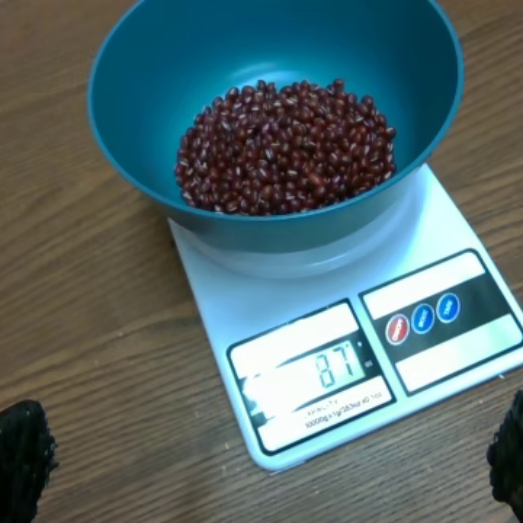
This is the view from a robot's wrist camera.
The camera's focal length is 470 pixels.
is the white scale located at <362, 326> more right than the gripper fingers

Yep

displacement to the blue bowl located at <188, 48>, fingertip origin, gripper axes
In cm, please. Roughly is fine. Just the number. Count right and down and forward as positive.

[-5, -6, 22]

camera to the white scale located at <362, 326> distance pls
In cm, please. Roughly is fine. Just the number.

24

